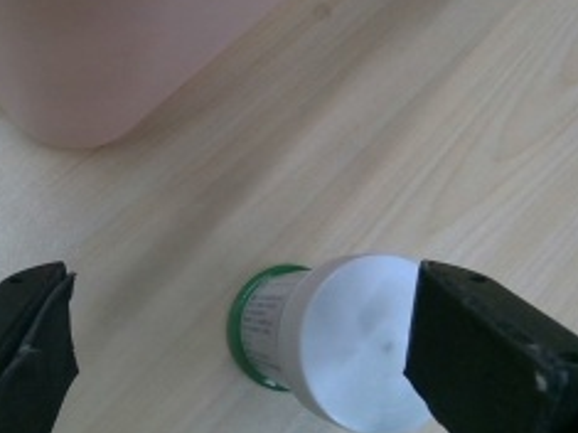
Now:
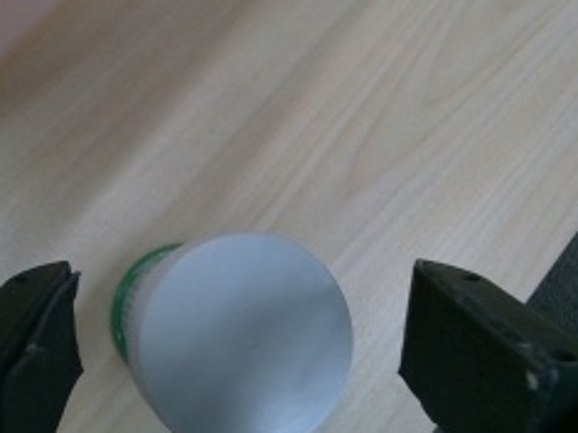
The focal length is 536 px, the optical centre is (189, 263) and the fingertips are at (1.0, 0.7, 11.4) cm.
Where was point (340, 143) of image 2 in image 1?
[424, 189]
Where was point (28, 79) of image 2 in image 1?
[174, 119]
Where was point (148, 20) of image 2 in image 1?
[273, 76]
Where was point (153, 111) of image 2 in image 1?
[272, 152]
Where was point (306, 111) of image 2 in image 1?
[396, 160]
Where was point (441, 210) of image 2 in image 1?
[507, 252]
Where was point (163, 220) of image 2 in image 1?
[275, 244]
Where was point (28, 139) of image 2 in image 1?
[170, 168]
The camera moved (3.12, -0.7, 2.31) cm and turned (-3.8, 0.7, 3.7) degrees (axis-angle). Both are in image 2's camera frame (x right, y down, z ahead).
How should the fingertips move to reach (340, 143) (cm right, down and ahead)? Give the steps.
Match in image 1: (424, 189)
Lens distortion: small
Without the rotation = (424, 189) rotated by (3.8, -0.7, -3.7) degrees = (413, 138)
Disparity in x = 413 - 340 = 73 px
Pixels from centre = 413 - 189 = 224 px
Depth = (focal length × move right - pixels from centre × move ahead) / disparity = (536 × 3.12 - 224 × 2.31) / 73 = (1672.32 - 517.44) / 73 = 1154.88 / 73 = 15.8 cm
Right of the camera = (x - centre x) × depth / focal length = (340 - 189) × 15.8 / 536 = 4.5 cm
Down from the camera = (y - centre y) × depth / focal length = (143 - 263) × 15.8 / 536 = -3.5 cm
Offset = (right, down, depth) - fingertips = (4.5, -3.5, 15.8) - (1.0, 0.7, 11.4) = (3.5, -4.2, 4.4) cm
Between the fingers? no
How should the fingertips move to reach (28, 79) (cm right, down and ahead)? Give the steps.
Match in image 1: (174, 119)
Lens distortion: small
Without the rotation = (174, 119) rotated by (3.8, -0.7, -3.7) degrees = (156, 82)
Disparity in x = 156 - 28 = 128 px
Pixels from centre = 156 - 189 = -33 px
Depth = (focal length × move right - pixels from centre × move ahead) / disparity = (536 × 3.12 - (-33) × 2.31) / 128 = (1672.32 - (-76.23)) / 128 = 1748.55 / 128 = 13.7 cm
Right of the camera = (x - centre x) × depth / focal length = (28 - 189) × 13.7 / 536 = -4.1 cm
Down from the camera = (y - centre y) × depth / focal length = (79 - 263) × 13.7 / 536 = -4.7 cm
Offset = (right, down, depth) - fingertips = (-4.1, -4.7, 13.7) - (1.0, 0.7, 11.4) = (-5.1, -5.4, 2.3) cm
Between the fingers? no
